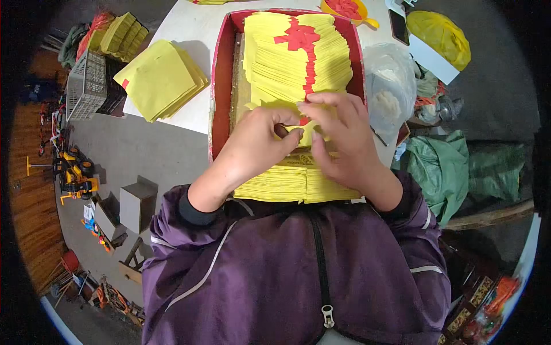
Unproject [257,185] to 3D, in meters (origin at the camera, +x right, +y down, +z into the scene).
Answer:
(-0.032, 0.021, 0.270)

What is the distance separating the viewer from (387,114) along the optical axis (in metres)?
0.383

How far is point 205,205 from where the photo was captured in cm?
20.5

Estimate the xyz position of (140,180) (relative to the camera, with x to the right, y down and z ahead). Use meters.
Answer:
(-1.105, 0.071, 1.088)

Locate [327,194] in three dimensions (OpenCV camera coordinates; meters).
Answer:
(0.079, 0.037, 0.274)

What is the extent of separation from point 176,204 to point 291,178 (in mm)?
178

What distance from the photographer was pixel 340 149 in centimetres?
19.9

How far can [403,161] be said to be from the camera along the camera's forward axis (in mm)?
830

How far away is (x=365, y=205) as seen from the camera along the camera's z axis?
27.9cm

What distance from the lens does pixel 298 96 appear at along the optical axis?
261 mm

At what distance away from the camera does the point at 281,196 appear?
27.4 centimetres

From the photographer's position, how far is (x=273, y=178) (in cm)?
27.0

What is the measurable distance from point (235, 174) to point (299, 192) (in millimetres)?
119

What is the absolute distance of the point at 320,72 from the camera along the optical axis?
24.9 centimetres
